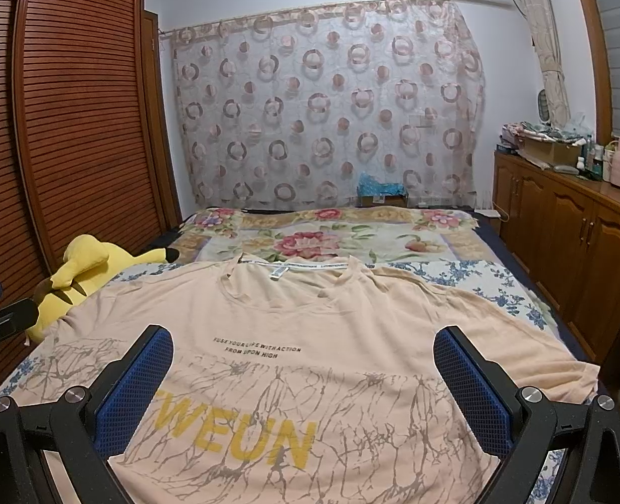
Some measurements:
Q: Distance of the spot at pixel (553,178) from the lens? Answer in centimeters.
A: 126.9 centimeters.
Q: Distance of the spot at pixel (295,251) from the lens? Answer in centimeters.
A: 100.1 centimeters.
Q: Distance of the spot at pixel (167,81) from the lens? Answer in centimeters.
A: 199.3 centimeters.
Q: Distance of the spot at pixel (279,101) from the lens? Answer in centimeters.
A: 202.9 centimeters.
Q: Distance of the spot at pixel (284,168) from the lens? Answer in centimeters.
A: 220.0 centimeters.
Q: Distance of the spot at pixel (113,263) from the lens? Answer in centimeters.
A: 70.9 centimeters.
